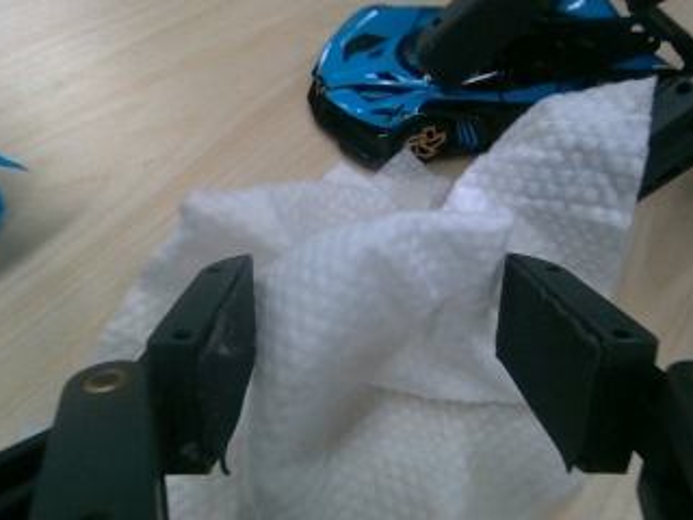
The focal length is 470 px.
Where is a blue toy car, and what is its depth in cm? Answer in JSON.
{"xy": [390, 105], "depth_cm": 16.5}
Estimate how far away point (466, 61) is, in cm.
15.4
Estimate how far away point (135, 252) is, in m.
0.15
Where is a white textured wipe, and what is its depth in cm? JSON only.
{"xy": [390, 430], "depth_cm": 9.9}
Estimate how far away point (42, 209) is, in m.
0.15
